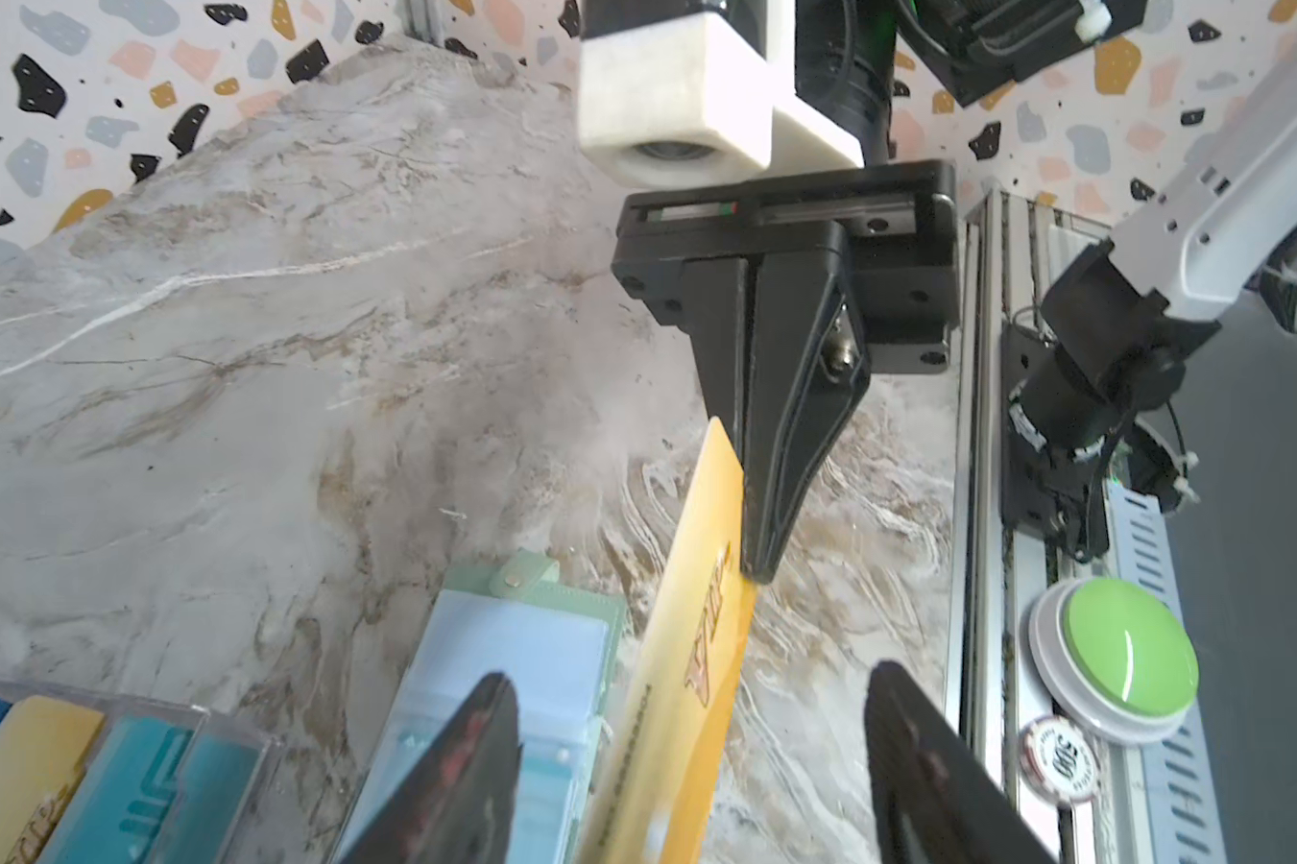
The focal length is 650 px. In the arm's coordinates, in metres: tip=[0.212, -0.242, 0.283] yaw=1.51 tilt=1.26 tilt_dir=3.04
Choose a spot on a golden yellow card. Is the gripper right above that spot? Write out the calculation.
Golden yellow card: pixel (647, 817)
Spot straight below the gripper: (658, 794)
Offset right in the image ~ -0.002 m
Offset up in the image ~ -0.003 m
Image right, in the arm's axes = (cos(yaw), sin(yaw)) = (cos(1.51), sin(1.51)) = (0.061, 0.998)
Image up, in the arm's axes = (-sin(yaw), cos(yaw)) = (-0.998, 0.061)
Move = offset right * image right + offset up * image up = -0.002 * (0.061, 0.998) + (-0.003) * (-0.998, 0.061) = (0.003, -0.002) m
Goal = tip + move = (0.212, -0.242) + (0.003, -0.002) = (0.215, -0.244) m
Length of the move = sqrt(0.003**2 + (-0.002)**2) = 0.004 m
Lined up (within 0.02 m)? 0.004 < 0.02, so yes
